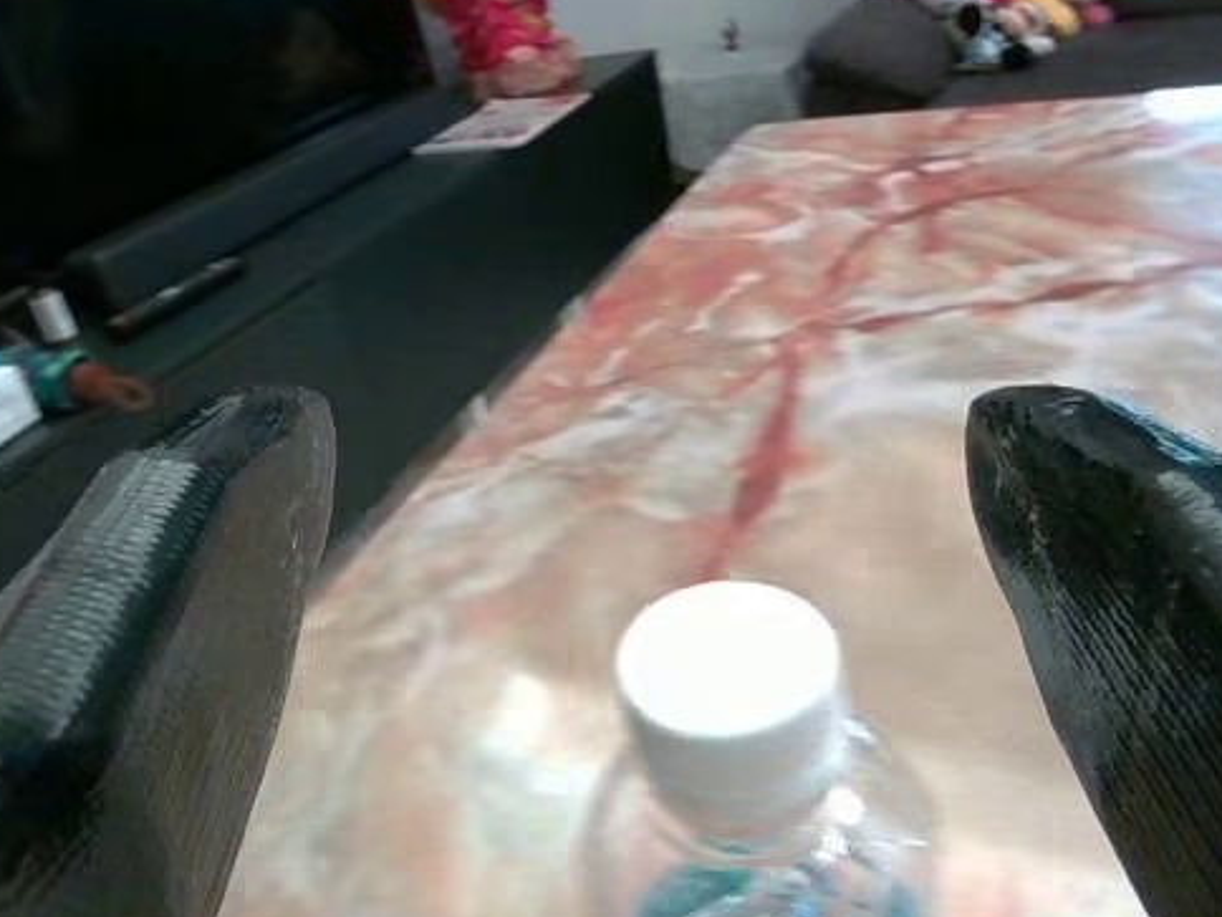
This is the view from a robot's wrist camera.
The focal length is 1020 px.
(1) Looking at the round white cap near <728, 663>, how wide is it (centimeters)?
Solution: Approximately 2.7 cm
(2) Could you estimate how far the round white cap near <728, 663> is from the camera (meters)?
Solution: Approximately 0.131 m
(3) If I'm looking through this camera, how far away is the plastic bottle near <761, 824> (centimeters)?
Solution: Approximately 13.0 cm
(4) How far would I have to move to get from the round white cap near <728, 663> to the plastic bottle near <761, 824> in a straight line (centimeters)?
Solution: Approximately 2.1 cm
